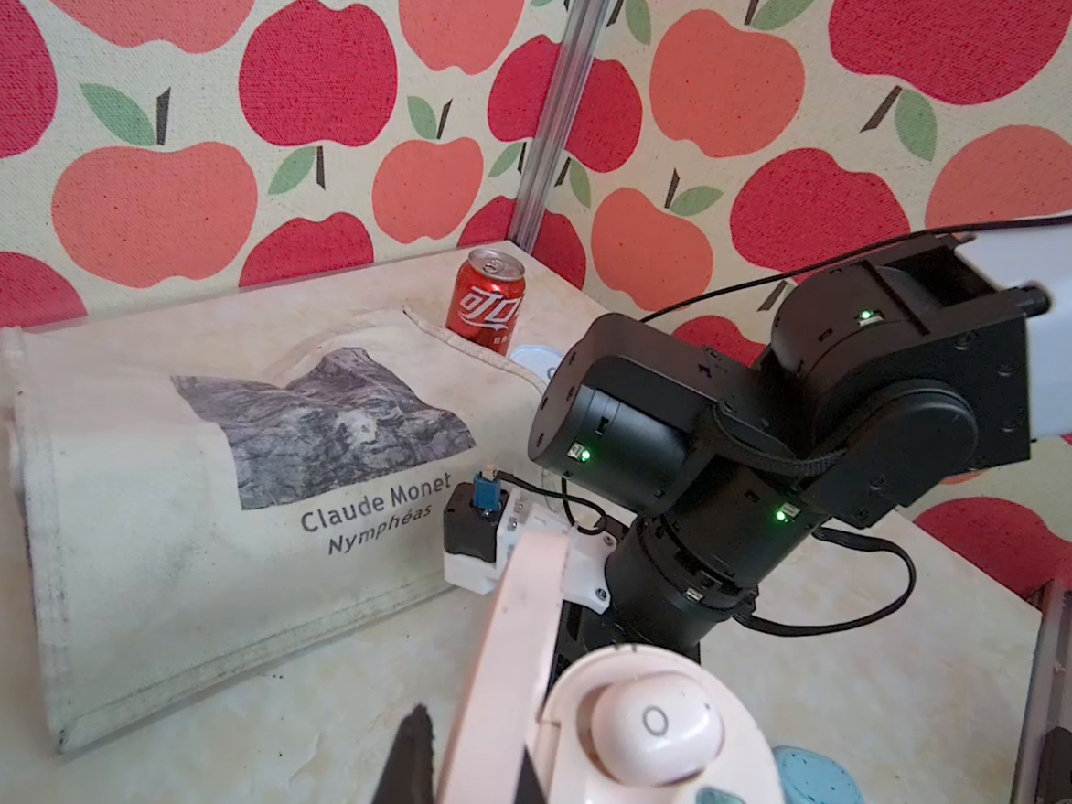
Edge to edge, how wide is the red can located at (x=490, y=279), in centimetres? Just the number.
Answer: 6.1
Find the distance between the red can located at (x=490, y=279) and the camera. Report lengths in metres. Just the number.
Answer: 0.544
